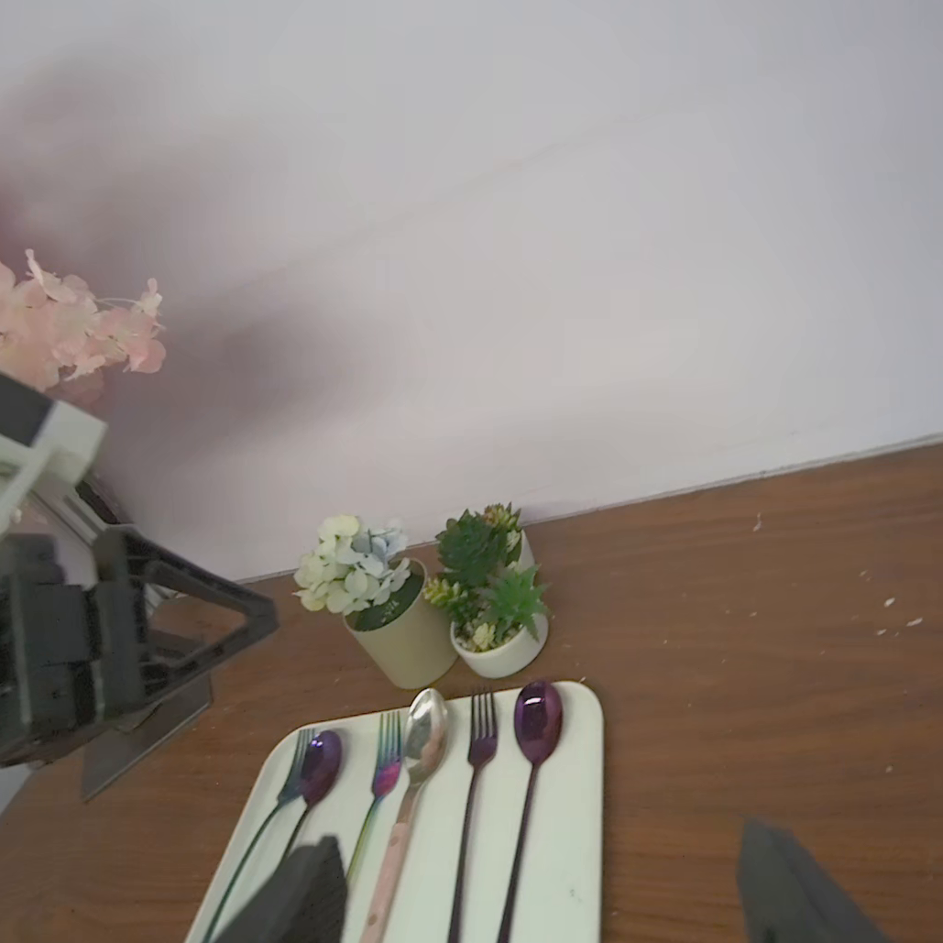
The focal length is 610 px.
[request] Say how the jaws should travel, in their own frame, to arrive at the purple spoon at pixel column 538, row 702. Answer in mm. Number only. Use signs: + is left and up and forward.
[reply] -9, -220, 281
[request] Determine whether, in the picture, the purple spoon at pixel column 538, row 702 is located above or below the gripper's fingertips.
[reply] above
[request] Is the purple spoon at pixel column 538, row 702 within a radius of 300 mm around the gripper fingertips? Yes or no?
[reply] no
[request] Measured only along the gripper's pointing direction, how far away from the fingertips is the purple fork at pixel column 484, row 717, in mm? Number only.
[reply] 302
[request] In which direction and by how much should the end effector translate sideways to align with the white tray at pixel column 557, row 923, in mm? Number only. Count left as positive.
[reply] -18
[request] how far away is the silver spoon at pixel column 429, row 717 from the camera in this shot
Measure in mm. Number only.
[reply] 480
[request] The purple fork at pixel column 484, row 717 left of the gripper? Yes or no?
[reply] yes
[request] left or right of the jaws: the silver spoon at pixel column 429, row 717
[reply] left
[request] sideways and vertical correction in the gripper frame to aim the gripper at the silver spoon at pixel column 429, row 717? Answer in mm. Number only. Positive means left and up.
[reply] 76, -254
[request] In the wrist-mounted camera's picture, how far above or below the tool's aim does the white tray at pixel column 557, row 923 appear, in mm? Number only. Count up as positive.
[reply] -265
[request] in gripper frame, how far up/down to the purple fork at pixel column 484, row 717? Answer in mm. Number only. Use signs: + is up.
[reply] -253
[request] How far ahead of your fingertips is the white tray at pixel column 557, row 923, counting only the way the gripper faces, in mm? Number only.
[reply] 159
